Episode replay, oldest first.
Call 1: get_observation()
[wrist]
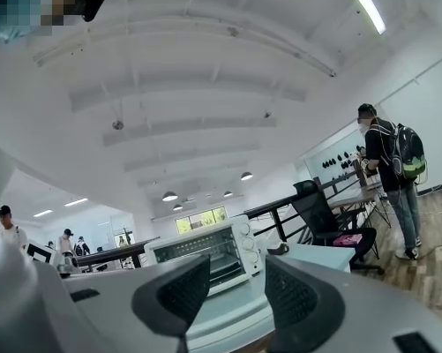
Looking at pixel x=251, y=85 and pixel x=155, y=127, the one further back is pixel x=155, y=127.
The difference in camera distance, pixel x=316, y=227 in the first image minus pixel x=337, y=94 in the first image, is -142 cm.
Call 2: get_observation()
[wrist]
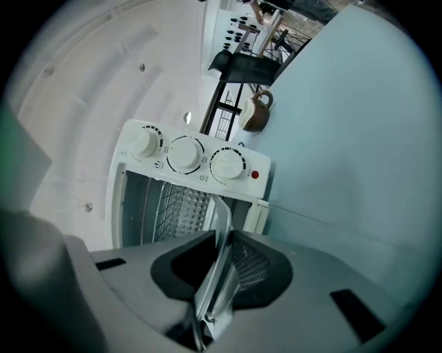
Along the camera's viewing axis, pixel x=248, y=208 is 17 cm out.
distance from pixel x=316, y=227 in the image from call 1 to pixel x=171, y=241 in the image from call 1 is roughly 135 cm
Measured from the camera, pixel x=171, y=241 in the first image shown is 44 cm away.
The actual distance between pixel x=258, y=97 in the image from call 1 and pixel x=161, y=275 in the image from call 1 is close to 400 cm.
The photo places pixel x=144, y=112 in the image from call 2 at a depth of 270 cm.
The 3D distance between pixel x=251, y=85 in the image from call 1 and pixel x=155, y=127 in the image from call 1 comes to 265 cm.
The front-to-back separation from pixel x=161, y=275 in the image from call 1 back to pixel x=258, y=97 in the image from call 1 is 320 cm.
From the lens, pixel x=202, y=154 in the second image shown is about 14 cm away.
